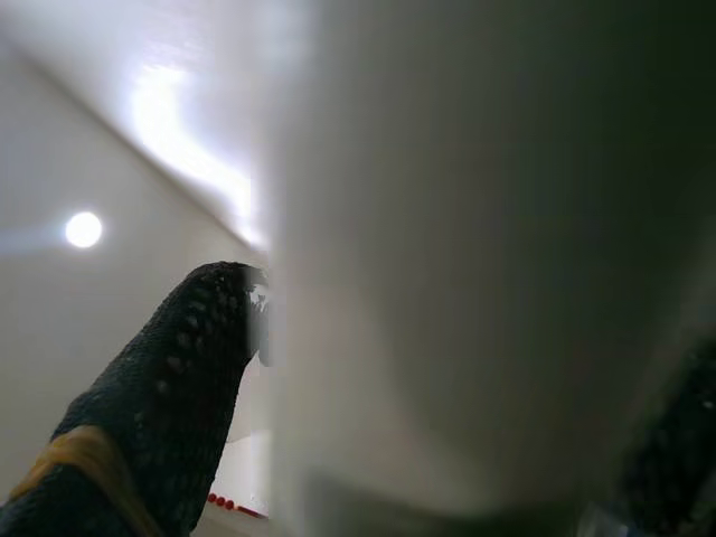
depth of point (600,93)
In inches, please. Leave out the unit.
3.0
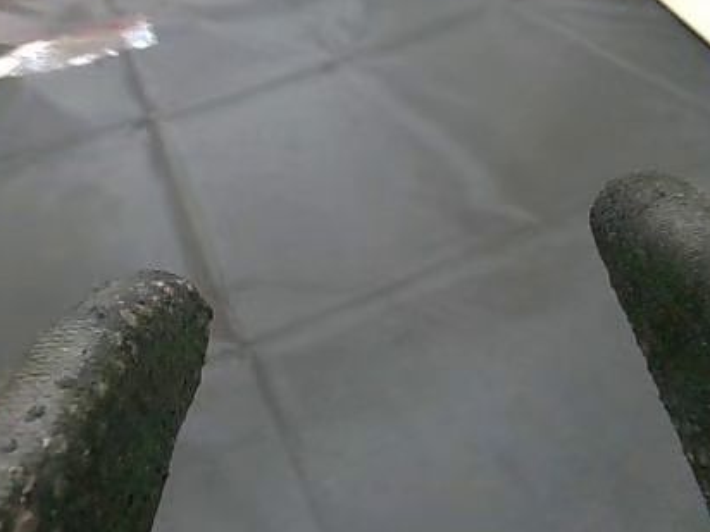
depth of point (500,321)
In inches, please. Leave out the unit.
11.5
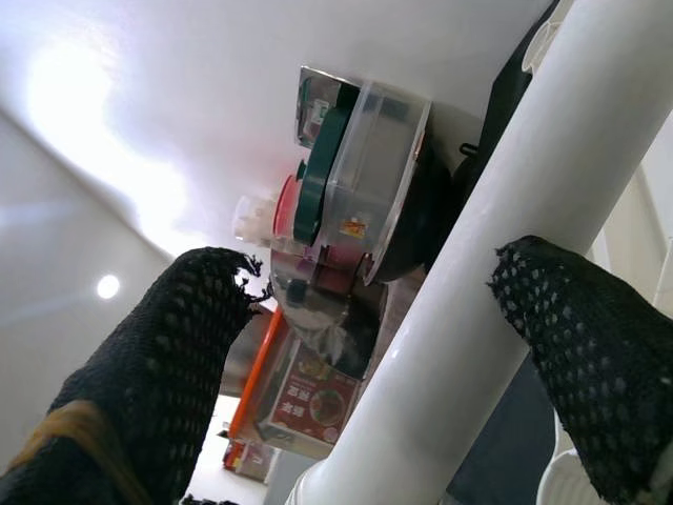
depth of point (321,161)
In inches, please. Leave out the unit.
32.4
